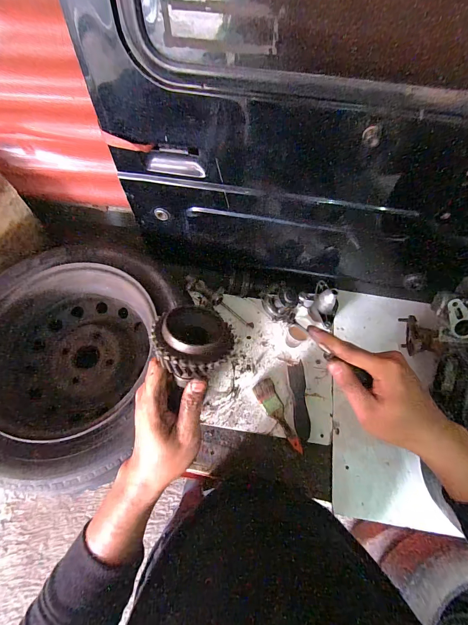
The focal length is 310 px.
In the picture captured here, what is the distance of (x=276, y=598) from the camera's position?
0.61m

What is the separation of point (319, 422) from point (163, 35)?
77.8 cm

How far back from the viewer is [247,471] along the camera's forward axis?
2.312 ft

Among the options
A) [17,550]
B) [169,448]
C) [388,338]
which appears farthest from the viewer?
[17,550]

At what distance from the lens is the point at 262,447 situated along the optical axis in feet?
2.36

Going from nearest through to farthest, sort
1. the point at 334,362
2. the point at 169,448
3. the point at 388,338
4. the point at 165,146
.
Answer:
the point at 169,448 → the point at 334,362 → the point at 165,146 → the point at 388,338

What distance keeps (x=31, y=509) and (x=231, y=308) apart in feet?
3.75

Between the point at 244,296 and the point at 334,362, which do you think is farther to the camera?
the point at 244,296

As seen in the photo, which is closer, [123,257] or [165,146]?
[165,146]

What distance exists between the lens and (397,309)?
32.38 inches

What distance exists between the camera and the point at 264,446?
72.0cm

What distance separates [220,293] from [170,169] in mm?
345

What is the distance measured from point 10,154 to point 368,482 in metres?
1.12

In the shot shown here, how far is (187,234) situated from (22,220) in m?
0.43

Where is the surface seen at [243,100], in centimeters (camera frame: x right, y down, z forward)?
(1.7, -36.9, 53.4)

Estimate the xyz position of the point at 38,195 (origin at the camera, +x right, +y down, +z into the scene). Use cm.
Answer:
(-51.7, -31.0, 81.2)

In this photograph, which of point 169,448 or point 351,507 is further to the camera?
point 351,507

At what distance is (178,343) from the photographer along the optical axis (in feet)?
0.79

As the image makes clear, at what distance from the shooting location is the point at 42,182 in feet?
2.56

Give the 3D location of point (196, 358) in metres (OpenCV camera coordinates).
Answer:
(-0.030, 0.036, 0.240)

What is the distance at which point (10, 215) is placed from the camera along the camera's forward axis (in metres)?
0.74

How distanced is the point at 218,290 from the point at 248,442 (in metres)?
0.39

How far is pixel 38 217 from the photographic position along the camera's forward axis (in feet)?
2.76
